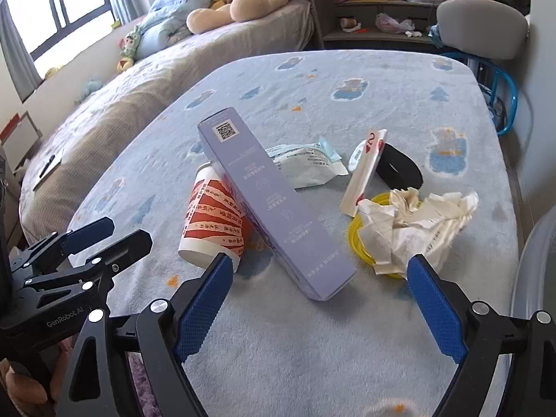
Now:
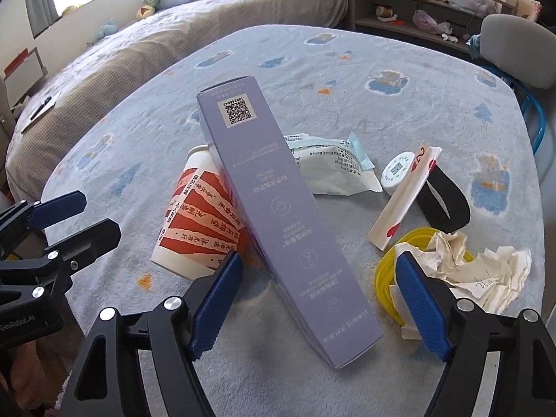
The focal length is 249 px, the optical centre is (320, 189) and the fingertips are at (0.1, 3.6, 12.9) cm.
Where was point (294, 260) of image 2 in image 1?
[277, 217]
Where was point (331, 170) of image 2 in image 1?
[306, 167]
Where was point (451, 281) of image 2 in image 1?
[407, 223]
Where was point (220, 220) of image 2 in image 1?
[226, 211]
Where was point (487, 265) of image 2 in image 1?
[436, 206]
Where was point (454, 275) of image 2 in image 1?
[409, 218]
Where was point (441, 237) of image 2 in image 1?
[395, 193]
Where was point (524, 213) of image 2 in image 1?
[484, 168]
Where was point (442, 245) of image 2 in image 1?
[396, 198]
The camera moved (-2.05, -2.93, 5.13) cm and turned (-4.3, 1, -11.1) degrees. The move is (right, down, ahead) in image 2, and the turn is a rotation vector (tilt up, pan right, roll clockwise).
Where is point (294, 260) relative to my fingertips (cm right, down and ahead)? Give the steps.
Same point in image 1: (277, 217)
Lens distortion: small
With the camera's turn undone = (277, 217) rotated by (4.3, -1, 11.1) degrees = (270, 189)
Shift in y = 189 - 260 = -71 px
Pixels from centre = 189 - 189 = 0 px
Depth = (focal length · move down - pixels from centre · move ahead) / shift = (249 · (-2.93) - 0 · 5.13) / (-71) = (-729.57 - 0) / (-71) = -729.57 / (-71) = 10.3 cm
Right of the camera = (x - centre x) · depth / focal length = (294 - 320) · 10.3 / 249 = -1.1 cm
Down from the camera = (y - centre y) · depth / focal length = (260 - 189) · 10.3 / 249 = 2.9 cm
From the fingertips = (right, down, depth) - fingertips = (-1.1, 2.9, 10.3) - (0.1, 3.6, 12.9) = (-1.2, -0.7, -2.6) cm
Would the fingertips close on that exact spot? maybe
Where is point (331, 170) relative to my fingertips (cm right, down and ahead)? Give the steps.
Same point in image 1: (306, 167)
Lens distortion: small
With the camera's turn undone = (306, 167) rotated by (4.3, -1, 11.1) degrees = (308, 145)
Shift in y = 145 - 170 = -25 px
Pixels from centre = 145 - 189 = -44 px
Depth = (focal length · move down - pixels from centre · move ahead) / shift = (249 · (-2.93) - (-44) · 5.13) / (-25) = (-729.57 - (-225.72)) / (-25) = -503.85 / (-25) = 20.2 cm
Right of the camera = (x - centre x) · depth / focal length = (331 - 320) · 20.2 / 249 = 0.9 cm
Down from the camera = (y - centre y) · depth / focal length = (170 - 189) · 20.2 / 249 = -1.5 cm
From the fingertips = (right, down, depth) - fingertips = (0.9, -1.5, 20.2) - (0.1, 3.6, 12.9) = (0.8, -5.1, 7.3) cm
Would the fingertips close on that exact spot? no
